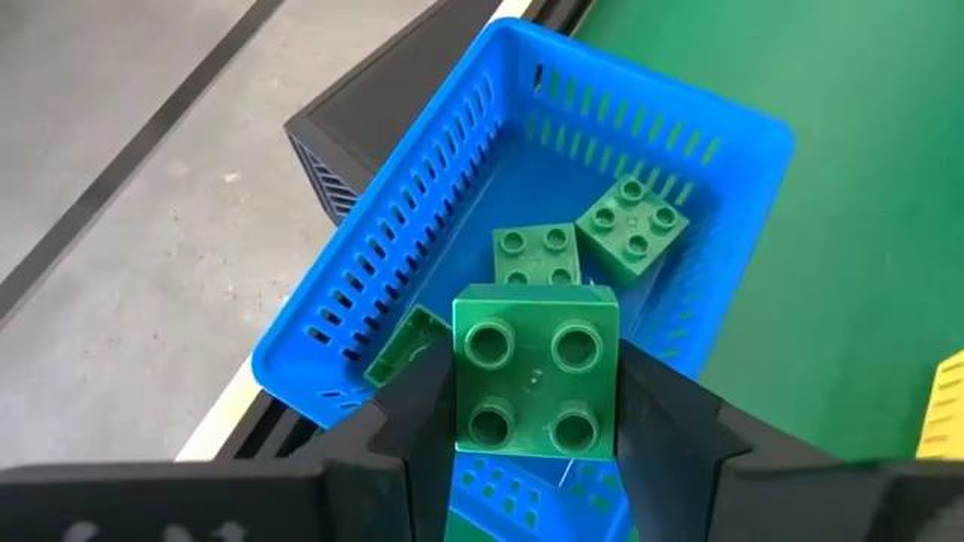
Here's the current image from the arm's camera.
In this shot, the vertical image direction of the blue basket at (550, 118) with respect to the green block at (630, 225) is up.
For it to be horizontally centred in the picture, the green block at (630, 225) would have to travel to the left.
